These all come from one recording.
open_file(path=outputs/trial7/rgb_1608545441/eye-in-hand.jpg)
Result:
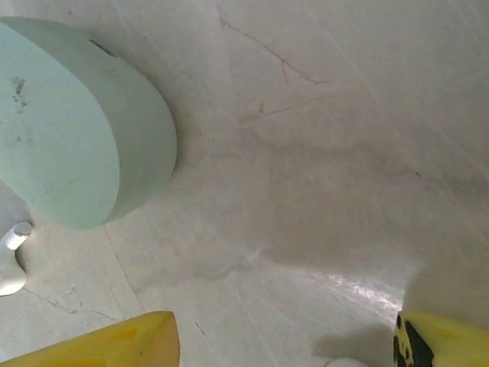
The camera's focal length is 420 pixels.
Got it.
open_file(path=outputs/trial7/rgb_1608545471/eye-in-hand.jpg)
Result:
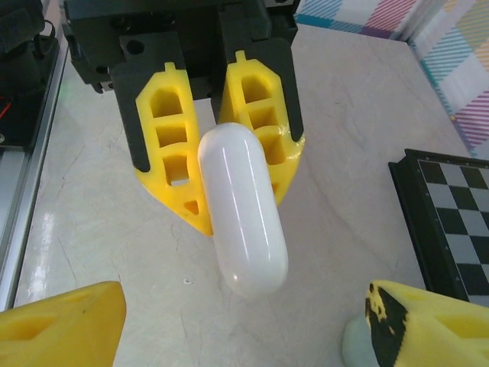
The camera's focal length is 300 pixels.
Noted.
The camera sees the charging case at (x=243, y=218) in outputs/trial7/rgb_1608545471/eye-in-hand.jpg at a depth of nine centimetres.
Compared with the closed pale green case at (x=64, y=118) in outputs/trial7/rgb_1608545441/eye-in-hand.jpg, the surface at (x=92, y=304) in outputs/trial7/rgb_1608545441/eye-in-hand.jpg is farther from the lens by six centimetres.
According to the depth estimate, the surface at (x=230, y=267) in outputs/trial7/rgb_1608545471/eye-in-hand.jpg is nine centimetres from the camera.
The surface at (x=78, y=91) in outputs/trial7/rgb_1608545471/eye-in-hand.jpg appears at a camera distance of forty-one centimetres.
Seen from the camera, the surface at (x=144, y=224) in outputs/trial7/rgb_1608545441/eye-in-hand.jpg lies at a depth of thirteen centimetres.
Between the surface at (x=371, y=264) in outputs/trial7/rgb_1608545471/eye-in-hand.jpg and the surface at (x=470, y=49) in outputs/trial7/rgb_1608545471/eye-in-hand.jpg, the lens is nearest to the surface at (x=371, y=264) in outputs/trial7/rgb_1608545471/eye-in-hand.jpg.
